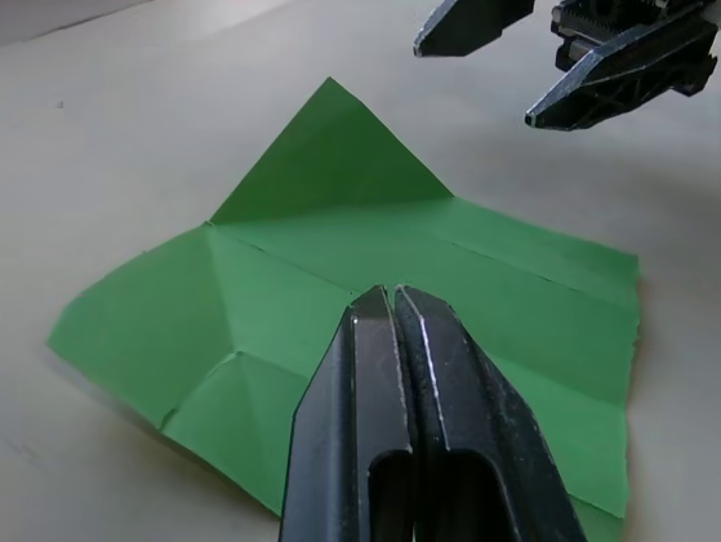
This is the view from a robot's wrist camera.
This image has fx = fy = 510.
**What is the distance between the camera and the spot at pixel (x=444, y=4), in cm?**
21.3 cm.

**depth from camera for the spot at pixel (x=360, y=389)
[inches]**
2.5 in.

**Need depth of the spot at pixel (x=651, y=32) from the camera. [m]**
0.181 m.

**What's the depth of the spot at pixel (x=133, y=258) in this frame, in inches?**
6.5 in.

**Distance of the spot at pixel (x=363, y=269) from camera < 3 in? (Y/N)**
N.

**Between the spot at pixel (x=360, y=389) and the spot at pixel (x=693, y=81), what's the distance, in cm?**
21.1 cm.

